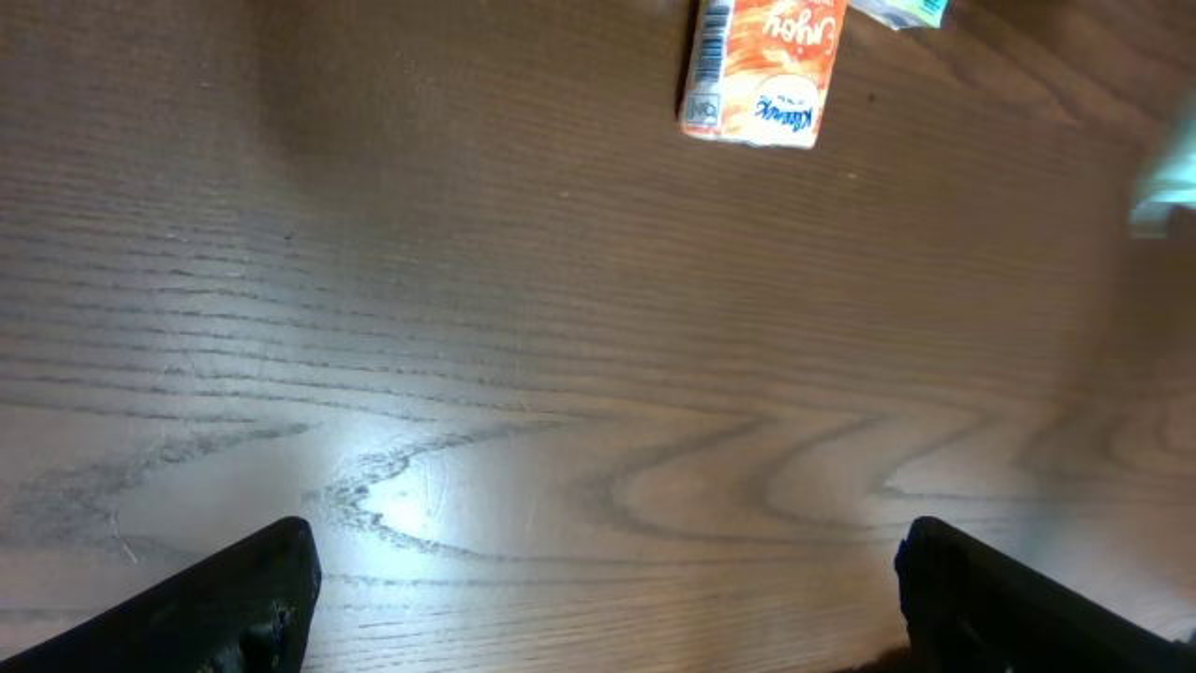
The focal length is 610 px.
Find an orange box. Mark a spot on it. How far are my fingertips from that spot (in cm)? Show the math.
Where the fingertips would meet: pixel (596, 553), depth ≈ 9.5 cm
Orange box: pixel (767, 40), depth ≈ 21.7 cm
Forward = object depth - fingertip depth = 21.7 - 9.5 = 12.2 cm
Right of the fingertips ≈ 6.0 cm
Down from the fingertips ≈ -14.1 cm
Distance = √(forward² + right² + down²) = √(12.2² + 6.0² + (-14.1)²) = 19.6 cm
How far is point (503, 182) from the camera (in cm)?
22.7
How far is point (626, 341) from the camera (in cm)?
27.1
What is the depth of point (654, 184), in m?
0.251
